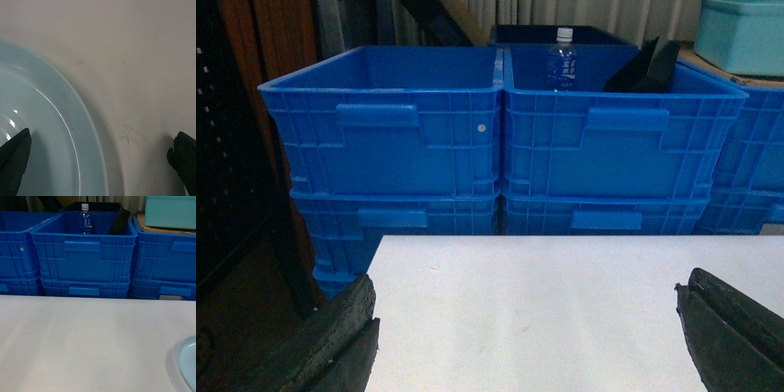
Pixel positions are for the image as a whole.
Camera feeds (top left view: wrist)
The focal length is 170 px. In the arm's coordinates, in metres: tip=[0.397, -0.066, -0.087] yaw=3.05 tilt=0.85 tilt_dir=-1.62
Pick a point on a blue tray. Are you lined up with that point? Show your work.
Blue tray: at (2, 120)
Spot straight below the gripper: (101, 136)
Offset right in the picture ≈ -0.060 m
Offset up in the picture ≈ 0.009 m
Picture right, in the arm's axes = (cos(yaw), sin(yaw)) = (cos(3.05), sin(3.05)) = (-0.996, 0.091)
Picture up, in the arm's axes = (-sin(yaw), cos(yaw)) = (-0.091, -0.996)
Move = offset right × picture right + offset up × picture up = -0.060 × (-0.996, 0.091) + 0.009 × (-0.091, -0.996) = (0.059, -0.014) m
Goal = tip + move = (0.397, -0.066) + (0.059, -0.014) = (0.456, -0.080) m
Distance to move = √(0.059² + (-0.014)²) = 0.061 m
Lined up (within 0.02 m)? 0.061 ≥ 0.02, so no
